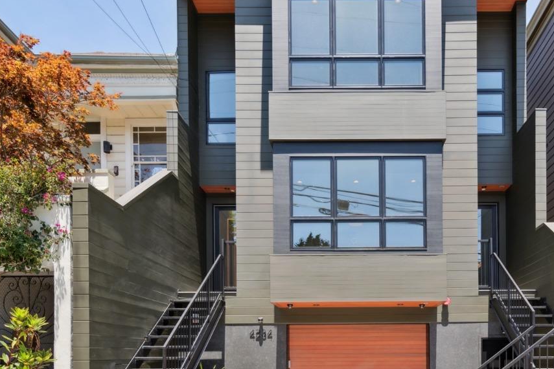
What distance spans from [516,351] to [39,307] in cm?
768

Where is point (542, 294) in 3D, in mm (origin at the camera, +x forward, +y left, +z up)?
(9907, -4953, -2076)

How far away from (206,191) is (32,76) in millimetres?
4162

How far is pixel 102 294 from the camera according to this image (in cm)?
854

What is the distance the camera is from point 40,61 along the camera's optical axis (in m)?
10.4

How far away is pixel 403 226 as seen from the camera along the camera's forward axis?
31.7ft

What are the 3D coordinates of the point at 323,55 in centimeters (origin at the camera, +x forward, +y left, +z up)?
(1004, -86, 237)

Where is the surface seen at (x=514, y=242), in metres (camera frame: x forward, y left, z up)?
(11.42, -5.11, -1.25)

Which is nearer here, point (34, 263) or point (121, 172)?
point (34, 263)

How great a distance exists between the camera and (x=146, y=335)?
9.86 m

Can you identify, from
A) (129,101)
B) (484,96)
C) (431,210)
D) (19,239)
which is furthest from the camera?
(129,101)

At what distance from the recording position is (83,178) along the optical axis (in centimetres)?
1293

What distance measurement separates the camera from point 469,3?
33.9ft

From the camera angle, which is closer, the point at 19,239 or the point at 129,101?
the point at 19,239

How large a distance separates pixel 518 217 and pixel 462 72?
3391mm

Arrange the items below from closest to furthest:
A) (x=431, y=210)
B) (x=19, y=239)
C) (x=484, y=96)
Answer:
(x=19, y=239) → (x=431, y=210) → (x=484, y=96)

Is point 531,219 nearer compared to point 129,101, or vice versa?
point 531,219

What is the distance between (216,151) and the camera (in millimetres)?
12326

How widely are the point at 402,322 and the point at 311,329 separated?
1693 mm

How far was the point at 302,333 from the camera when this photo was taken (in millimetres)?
10584

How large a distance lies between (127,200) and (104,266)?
48.9 inches

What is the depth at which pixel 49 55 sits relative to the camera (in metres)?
10.6

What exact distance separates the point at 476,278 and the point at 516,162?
2.98 meters
